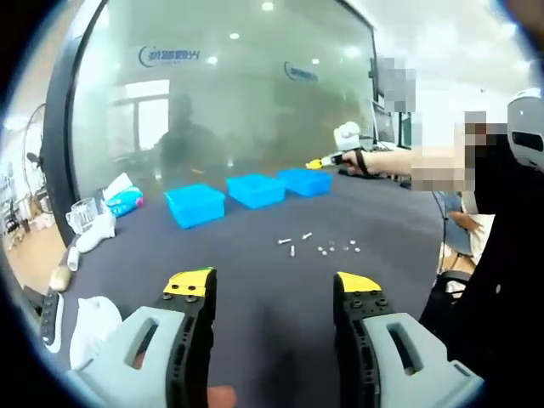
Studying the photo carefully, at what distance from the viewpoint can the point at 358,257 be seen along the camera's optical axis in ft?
0.847

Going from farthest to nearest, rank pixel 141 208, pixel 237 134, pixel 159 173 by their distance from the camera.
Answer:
pixel 237 134
pixel 159 173
pixel 141 208

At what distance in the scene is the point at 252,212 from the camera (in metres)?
0.436

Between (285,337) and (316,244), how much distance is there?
18.6 cm

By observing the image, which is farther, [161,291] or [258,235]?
[258,235]

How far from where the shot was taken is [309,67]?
772 mm

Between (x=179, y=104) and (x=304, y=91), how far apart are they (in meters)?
0.607

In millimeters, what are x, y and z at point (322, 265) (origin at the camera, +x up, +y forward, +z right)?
(-101, 250, 68)

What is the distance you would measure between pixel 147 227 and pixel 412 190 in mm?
922

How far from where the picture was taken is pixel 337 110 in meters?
0.981

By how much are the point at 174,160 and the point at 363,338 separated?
0.669 metres

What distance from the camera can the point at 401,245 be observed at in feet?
0.902

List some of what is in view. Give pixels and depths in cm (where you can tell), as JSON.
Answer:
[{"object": "tissue pack", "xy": [125, 201], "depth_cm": 38.9}, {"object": "white cloth", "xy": [92, 321]}, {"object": "clear cup", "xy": [84, 214]}, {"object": "seated person", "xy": [501, 255]}]

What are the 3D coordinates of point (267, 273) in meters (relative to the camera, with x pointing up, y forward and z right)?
(-0.106, 0.237, -0.014)

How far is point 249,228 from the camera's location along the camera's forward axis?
1.186 ft

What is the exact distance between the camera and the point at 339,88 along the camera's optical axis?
0.941 m

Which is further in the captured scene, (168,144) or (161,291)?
(168,144)

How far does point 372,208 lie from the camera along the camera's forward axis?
44.8cm
